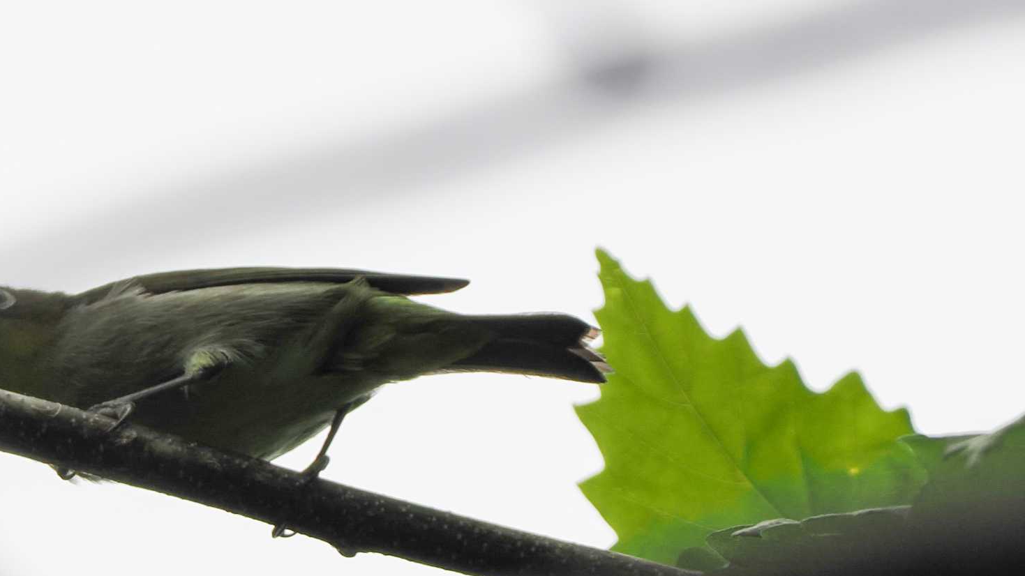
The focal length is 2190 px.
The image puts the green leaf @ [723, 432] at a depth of 37.0 centimeters.
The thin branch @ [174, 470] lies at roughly 35.3 centimeters from the camera.
